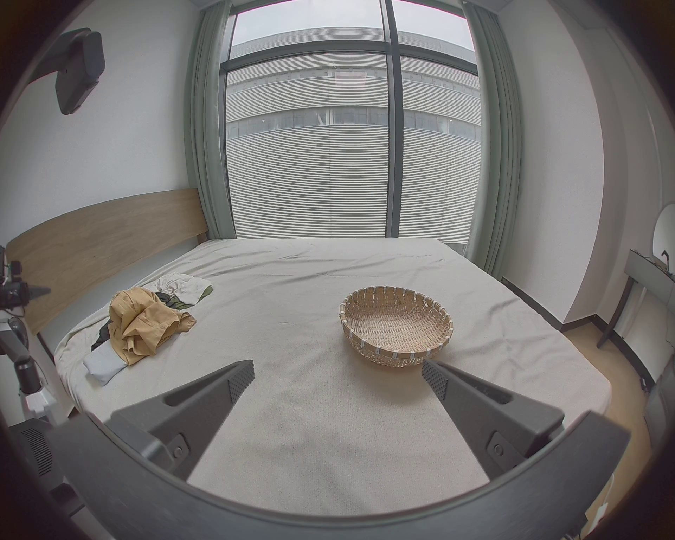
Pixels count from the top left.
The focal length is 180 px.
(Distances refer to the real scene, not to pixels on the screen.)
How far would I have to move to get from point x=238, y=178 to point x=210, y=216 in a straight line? 40.9 cm.
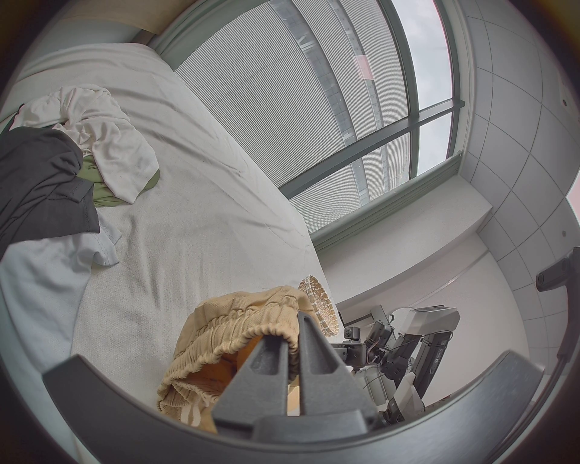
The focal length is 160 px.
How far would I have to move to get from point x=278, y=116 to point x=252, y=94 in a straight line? 25.6 cm.
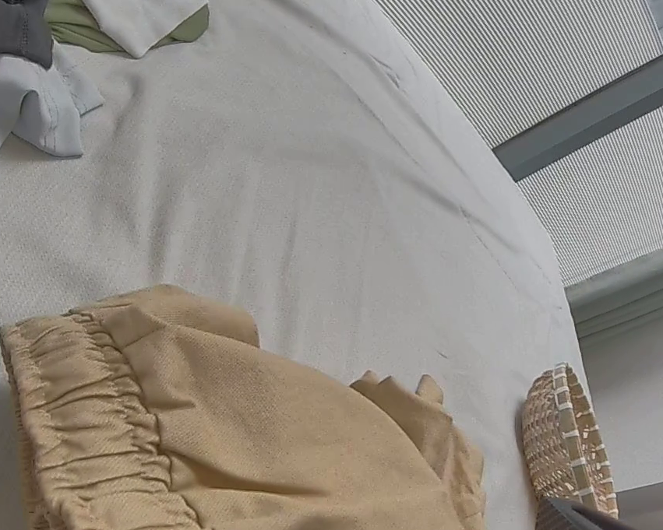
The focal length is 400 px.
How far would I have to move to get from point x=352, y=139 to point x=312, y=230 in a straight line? 17.7 cm.
